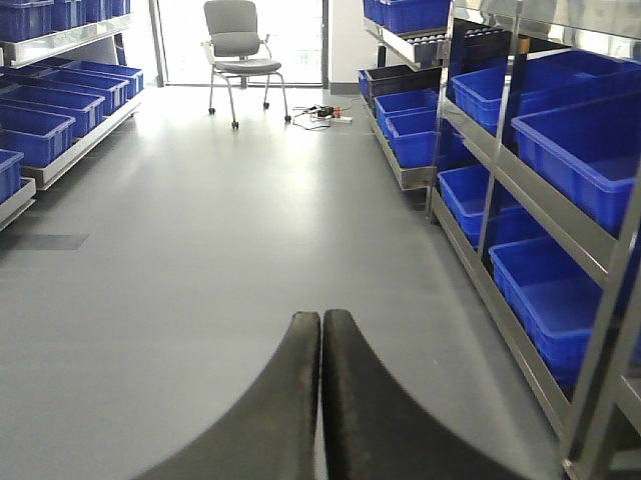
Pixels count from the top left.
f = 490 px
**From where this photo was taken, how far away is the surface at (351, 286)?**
182.8 cm

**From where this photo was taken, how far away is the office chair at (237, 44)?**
400.2 cm

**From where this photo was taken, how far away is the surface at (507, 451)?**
117.1 cm

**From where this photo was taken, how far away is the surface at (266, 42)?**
418.1 cm

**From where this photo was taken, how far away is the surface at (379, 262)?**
198.5 cm

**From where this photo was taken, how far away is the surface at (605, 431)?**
92.9 cm

